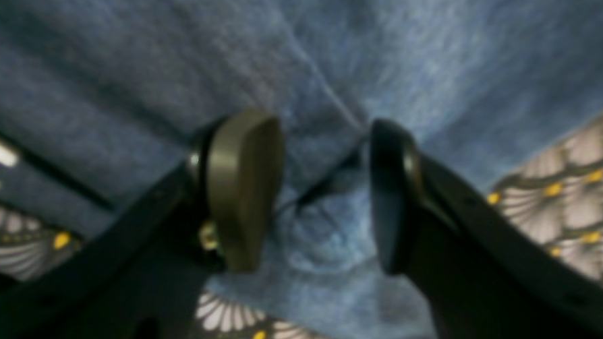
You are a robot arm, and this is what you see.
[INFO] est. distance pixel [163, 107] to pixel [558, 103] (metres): 0.115
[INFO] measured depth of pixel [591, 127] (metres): 0.152
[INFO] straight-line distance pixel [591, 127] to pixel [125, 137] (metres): 0.180
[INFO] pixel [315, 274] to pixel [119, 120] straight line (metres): 0.079
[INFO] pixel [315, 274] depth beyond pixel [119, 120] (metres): 0.020
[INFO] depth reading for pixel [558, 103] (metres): 0.106
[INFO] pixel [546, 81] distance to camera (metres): 0.107
